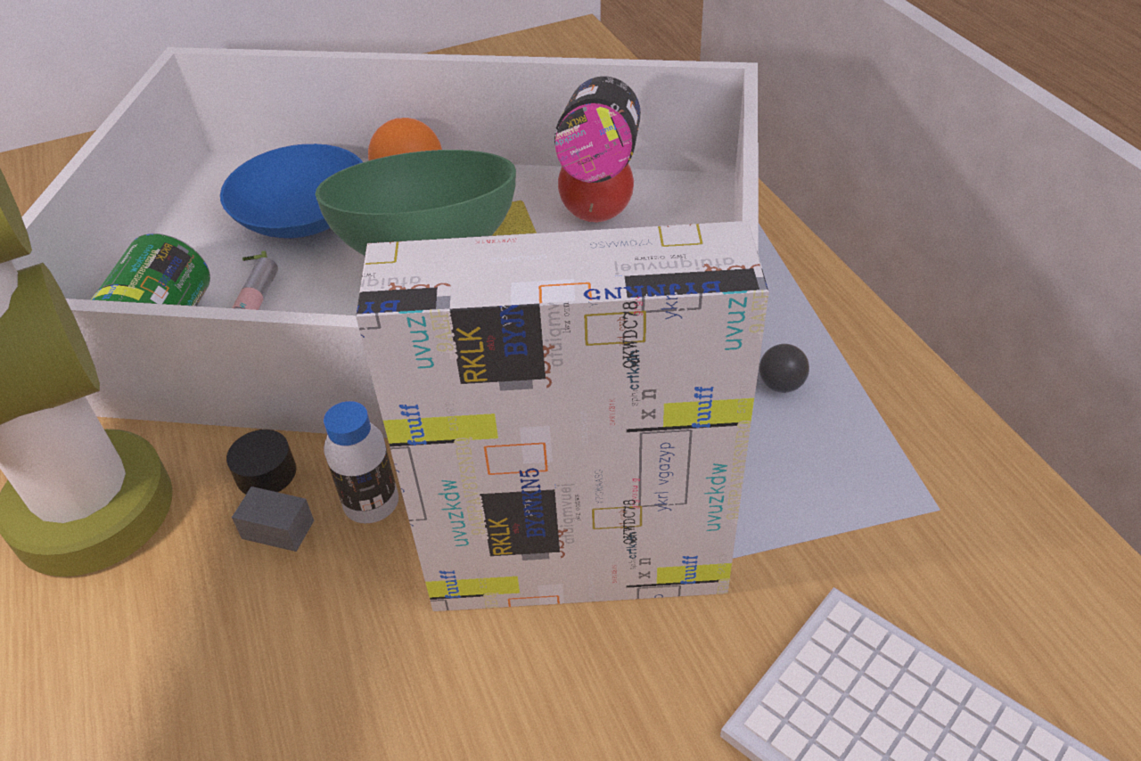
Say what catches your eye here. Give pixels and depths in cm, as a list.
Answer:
- block (273,519): 70.4 cm
- jar (598,129): 78.5 cm

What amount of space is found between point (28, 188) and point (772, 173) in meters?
0.908

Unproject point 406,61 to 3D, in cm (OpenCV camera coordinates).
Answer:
(-16.3, -31.7, 98.0)

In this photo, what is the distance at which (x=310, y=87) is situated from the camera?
101.5 centimetres

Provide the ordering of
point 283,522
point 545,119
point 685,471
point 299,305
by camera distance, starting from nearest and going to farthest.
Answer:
point 685,471 < point 283,522 < point 299,305 < point 545,119

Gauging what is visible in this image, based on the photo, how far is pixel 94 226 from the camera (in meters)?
0.894

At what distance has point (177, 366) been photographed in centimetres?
75.9

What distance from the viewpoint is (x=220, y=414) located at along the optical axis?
795mm

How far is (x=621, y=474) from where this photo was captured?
57.8 centimetres

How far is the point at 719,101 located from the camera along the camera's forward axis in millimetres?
966

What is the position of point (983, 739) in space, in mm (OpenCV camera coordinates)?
(245, 213, 585)

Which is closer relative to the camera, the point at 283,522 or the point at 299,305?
the point at 283,522

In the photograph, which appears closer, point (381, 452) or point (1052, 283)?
point (381, 452)

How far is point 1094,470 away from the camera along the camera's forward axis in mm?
952

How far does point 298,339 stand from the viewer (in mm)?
720

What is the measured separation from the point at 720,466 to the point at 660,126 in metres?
0.518

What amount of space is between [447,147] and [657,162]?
0.732 feet

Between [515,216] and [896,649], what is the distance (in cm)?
50.6
